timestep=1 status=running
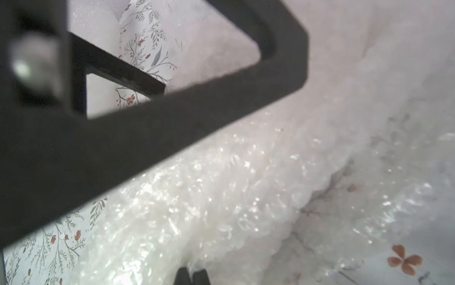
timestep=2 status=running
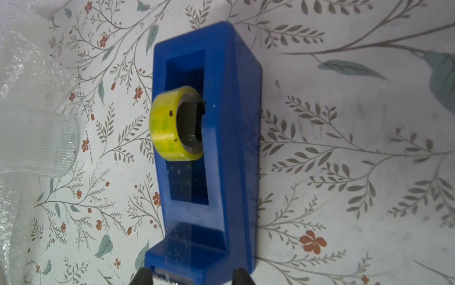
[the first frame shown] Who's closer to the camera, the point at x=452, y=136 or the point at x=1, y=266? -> The point at x=452, y=136
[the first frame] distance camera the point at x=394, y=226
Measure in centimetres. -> About 13.5 cm
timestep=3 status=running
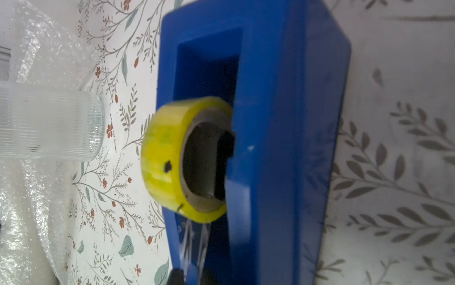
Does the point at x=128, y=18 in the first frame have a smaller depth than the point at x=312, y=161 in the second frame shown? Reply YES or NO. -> NO
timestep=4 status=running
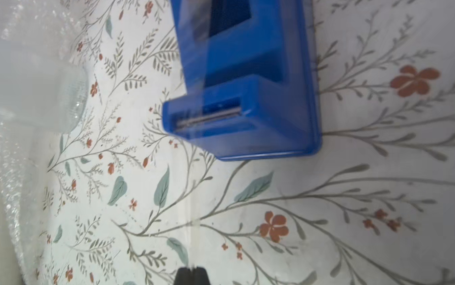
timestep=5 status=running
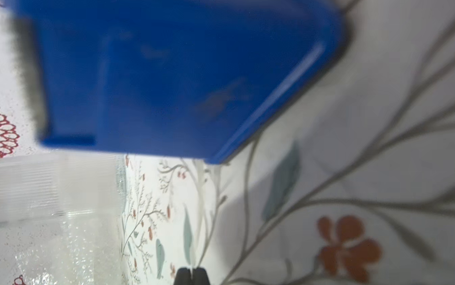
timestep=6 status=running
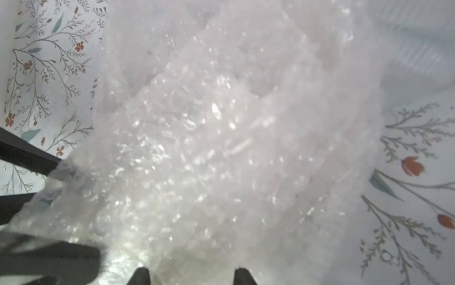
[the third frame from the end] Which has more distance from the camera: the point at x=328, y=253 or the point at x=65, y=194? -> The point at x=65, y=194
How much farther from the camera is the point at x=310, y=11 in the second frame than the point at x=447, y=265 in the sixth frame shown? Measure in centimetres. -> 4.5 cm
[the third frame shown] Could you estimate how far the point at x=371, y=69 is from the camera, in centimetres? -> About 11.3 cm
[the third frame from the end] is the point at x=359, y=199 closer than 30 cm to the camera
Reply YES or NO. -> YES
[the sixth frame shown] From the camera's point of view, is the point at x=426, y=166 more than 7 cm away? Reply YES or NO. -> YES
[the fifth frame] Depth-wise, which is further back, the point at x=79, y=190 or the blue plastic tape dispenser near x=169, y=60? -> The point at x=79, y=190
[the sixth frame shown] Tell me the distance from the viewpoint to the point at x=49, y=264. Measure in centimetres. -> About 7.1 cm
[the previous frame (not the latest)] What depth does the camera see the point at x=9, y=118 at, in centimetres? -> About 43.2 cm
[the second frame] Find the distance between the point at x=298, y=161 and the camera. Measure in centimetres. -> About 17.2 cm
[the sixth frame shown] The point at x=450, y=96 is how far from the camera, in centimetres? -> About 16.6 cm
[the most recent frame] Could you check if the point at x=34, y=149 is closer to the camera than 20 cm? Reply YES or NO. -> YES
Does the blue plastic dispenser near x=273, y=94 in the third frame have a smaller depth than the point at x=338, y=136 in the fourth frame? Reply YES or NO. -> YES
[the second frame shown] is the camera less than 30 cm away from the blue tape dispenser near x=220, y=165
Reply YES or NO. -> YES
